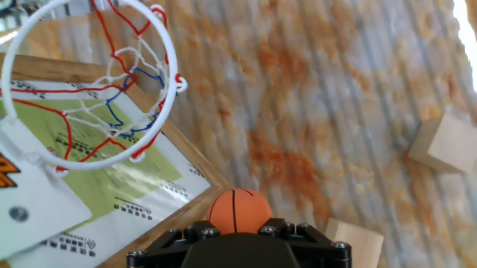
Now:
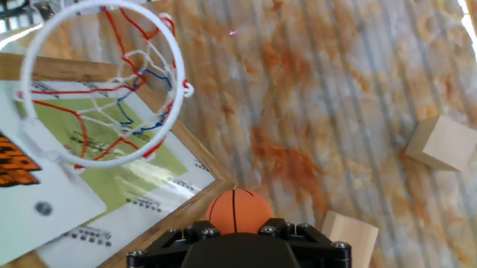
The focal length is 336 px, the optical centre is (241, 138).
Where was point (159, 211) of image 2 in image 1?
[149, 218]
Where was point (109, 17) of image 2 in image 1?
[100, 17]
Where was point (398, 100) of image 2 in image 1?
[400, 101]
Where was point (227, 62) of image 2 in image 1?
[222, 63]
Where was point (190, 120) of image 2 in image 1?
[184, 124]
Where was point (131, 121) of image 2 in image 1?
[121, 123]
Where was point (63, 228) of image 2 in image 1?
[42, 235]
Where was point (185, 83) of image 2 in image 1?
[178, 77]
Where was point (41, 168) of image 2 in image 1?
[19, 170]
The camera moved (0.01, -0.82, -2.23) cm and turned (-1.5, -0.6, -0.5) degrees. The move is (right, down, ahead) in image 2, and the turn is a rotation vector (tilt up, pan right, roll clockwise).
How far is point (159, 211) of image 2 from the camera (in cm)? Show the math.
Same point in image 1: (149, 218)
Lens distortion: small
Corrected for the turn = (149, 218) rotated by (1.5, 0.6, 0.5) degrees = (153, 208)
Parallax in x = 153 - 159 = -6 px, too small to triangulate
Depth ≈ 35.4 cm
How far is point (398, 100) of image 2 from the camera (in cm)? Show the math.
Same point in image 1: (400, 101)
Lens distortion: small
Corrected for the turn = (400, 101) rotated by (1.5, 0.6, 0.5) degrees = (405, 93)
Parallax in x = 405 - 398 = 7 px, too small to triangulate
Depth ≈ 52.4 cm
